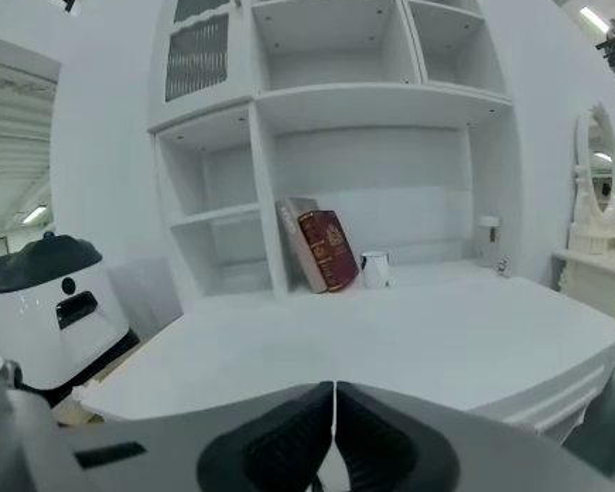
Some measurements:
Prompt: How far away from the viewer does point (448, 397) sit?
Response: approx. 17.5 centimeters

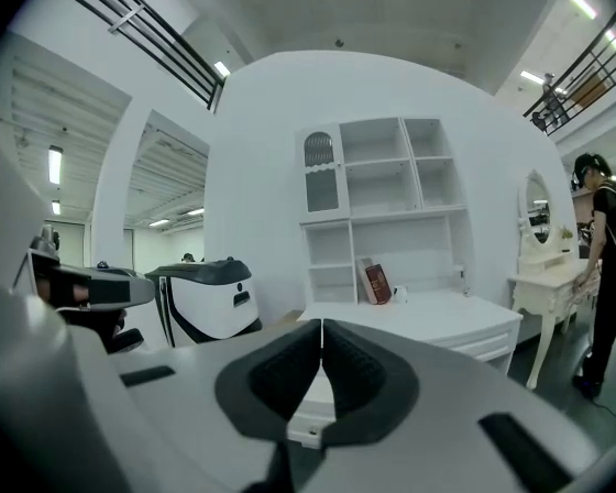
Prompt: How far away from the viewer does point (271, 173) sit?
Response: approx. 136.8 centimeters

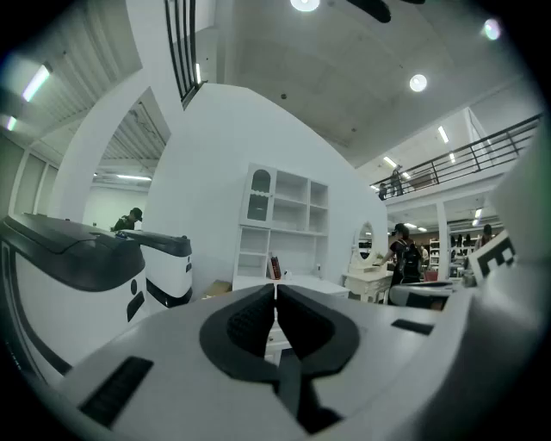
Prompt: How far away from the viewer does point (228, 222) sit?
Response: approx. 143.0 centimeters

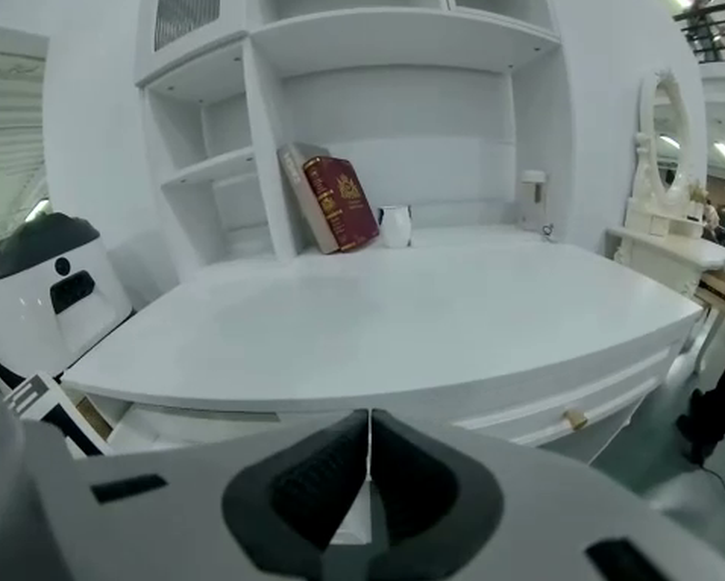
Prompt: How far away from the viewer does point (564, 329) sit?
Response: approx. 18.8 centimeters

